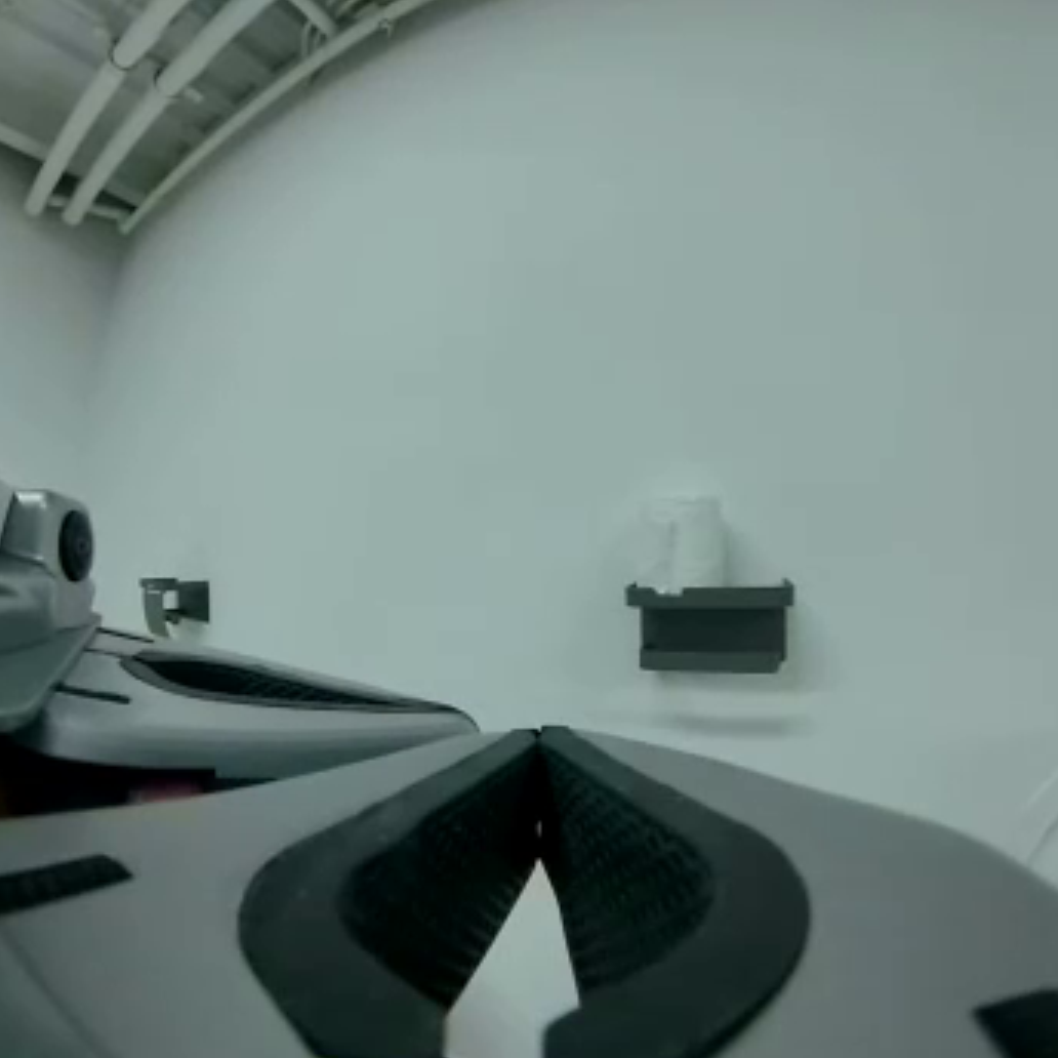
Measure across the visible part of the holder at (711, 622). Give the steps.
Physical size ≈ 17.1 cm
Edges: (641, 628), (786, 625)
Size in pixels = √((786 − 641)² + (628 − 625)²) = 145 px
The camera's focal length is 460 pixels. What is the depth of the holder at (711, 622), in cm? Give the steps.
Distance = focal length × physical size ÷ size in pixels = 460 × 17.1 ÷ 145 = 54.2 cm
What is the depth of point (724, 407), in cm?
55.1
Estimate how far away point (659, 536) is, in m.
0.472
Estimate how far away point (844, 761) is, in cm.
44.8
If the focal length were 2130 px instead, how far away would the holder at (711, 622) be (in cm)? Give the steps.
Distance = focal length × physical size ÷ size in pixels = 2130 × 17.1 ÷ 145 = 251.2 cm
